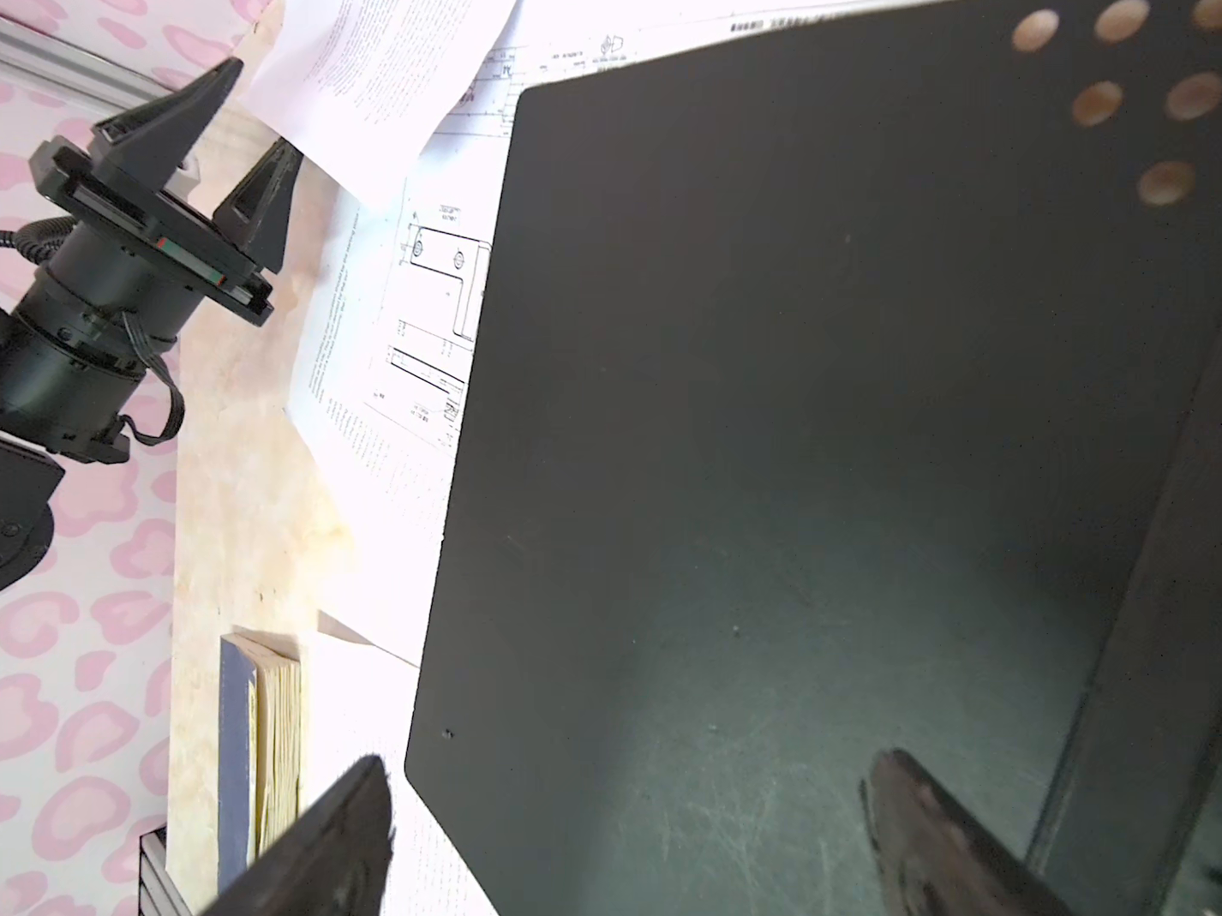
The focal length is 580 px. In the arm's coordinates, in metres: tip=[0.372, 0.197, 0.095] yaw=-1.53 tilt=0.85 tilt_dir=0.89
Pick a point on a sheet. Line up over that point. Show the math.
Sheet: pixel (613, 3)
Spot straight below the gripper: (815, 670)
Offset right in the picture ≈ -0.070 m
Offset up in the picture ≈ 0.214 m
Picture right, in the arm's axes = (cos(yaw), sin(yaw)) = (cos(-1.53), sin(-1.53)) = (0.041, -0.999)
Picture up, in the arm's axes = (-sin(yaw), cos(yaw)) = (0.999, 0.041)
Move = offset right × picture right + offset up × picture up = -0.070 × (0.041, -0.999) + 0.214 × (0.999, 0.041) = (0.211, 0.079) m
New position = tip + move = (0.372, 0.197) + (0.211, 0.079) = (0.583, 0.276) m
Length of the move = √(0.211² + 0.079²) = 0.225 m
Lined up to begin with (within 0.02 m)? 0.225 ≥ 0.02, so no
